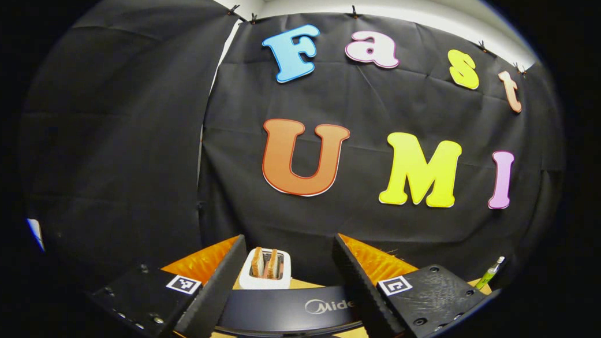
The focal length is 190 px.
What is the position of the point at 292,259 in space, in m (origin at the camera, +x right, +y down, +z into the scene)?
(-0.028, 0.407, 0.649)

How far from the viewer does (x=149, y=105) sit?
1.630ft

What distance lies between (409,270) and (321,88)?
2.342 ft

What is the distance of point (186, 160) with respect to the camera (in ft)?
2.23

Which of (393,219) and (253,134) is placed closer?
(393,219)

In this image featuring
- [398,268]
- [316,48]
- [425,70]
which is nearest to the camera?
[398,268]

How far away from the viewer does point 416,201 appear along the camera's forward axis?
57.5cm

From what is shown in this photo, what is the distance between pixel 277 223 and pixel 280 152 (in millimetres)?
302

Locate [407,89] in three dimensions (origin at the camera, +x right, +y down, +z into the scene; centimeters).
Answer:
(42.0, -34.3, 56.6)

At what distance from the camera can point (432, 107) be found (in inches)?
21.54

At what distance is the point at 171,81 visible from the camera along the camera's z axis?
1.782 feet

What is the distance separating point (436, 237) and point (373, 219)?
12.05 inches

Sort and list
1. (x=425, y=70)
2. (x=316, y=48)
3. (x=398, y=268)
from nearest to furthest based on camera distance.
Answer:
(x=398, y=268)
(x=425, y=70)
(x=316, y=48)

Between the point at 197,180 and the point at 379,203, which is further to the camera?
the point at 197,180

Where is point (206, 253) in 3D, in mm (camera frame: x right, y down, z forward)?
(-68, 71, 109)

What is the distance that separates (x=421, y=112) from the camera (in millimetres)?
564

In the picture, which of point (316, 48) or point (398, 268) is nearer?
point (398, 268)

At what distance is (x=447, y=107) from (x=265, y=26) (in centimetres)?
99.7

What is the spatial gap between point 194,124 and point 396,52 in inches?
36.99

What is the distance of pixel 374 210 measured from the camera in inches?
23.87

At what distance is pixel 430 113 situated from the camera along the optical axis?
553 millimetres

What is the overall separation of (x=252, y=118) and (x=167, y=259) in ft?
2.80

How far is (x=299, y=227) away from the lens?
0.65m
